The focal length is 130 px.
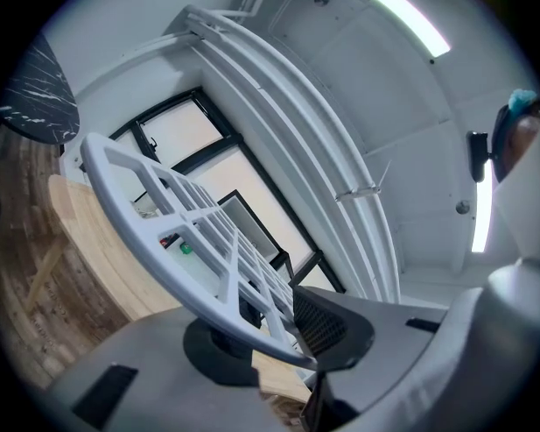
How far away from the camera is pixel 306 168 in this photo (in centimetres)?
124.6

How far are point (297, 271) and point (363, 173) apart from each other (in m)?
1.234

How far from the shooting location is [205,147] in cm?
114.5

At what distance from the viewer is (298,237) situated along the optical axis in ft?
5.050

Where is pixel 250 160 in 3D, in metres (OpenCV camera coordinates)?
(-0.211, -0.603, 1.376)

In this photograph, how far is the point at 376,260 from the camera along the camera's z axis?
1164 millimetres

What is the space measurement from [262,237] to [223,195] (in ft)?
2.494

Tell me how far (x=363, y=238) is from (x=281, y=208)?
93.9 cm

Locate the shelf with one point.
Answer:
[193,230]

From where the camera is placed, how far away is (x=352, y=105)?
4.297 ft

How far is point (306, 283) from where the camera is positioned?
1518 mm

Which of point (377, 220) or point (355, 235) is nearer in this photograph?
point (377, 220)

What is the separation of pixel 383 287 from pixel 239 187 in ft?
7.257

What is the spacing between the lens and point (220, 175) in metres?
1.271

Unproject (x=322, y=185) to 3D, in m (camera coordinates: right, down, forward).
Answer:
(0.513, -0.303, 1.222)

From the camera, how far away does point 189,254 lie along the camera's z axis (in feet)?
2.230

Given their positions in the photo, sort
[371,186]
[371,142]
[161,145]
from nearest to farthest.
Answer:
[371,186] < [161,145] < [371,142]

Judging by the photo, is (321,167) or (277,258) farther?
(321,167)
